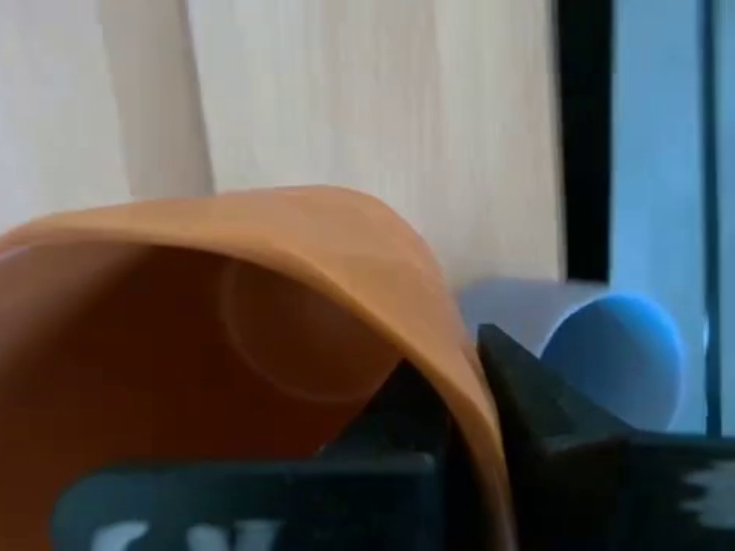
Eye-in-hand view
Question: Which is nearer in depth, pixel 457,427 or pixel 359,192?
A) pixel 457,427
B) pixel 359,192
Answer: A

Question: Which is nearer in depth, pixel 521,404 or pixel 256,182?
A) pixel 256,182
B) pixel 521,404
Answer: B

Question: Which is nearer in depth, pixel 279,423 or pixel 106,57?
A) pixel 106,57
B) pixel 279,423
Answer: B

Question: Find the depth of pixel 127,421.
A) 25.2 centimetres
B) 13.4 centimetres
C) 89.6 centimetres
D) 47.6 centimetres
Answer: B

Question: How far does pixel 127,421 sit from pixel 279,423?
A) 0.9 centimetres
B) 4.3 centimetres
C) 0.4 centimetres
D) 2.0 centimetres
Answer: B

